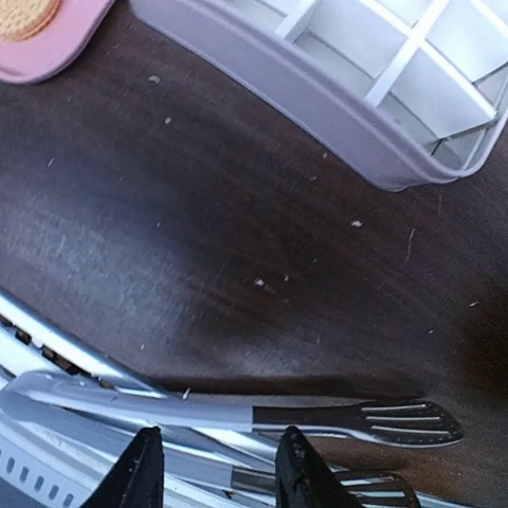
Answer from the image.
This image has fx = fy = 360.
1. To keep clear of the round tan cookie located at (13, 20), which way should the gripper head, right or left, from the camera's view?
right
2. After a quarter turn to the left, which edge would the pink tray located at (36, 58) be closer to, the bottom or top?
bottom
